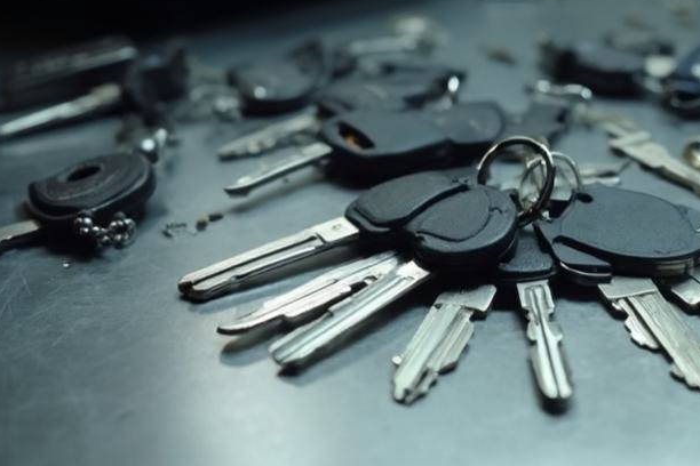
[request] Could you tell me the width of the silver key near (x=315, y=295)? Reply in plain English.
[reply] Width-wise, the silver key near (x=315, y=295) comes in at 0.8 cm.
[request] From where this photo was taken, how far away is the silver key near (x=315, y=295)? Reply in plain English.
[reply] The silver key near (x=315, y=295) lies at roughly 37.4 cm from the camera.
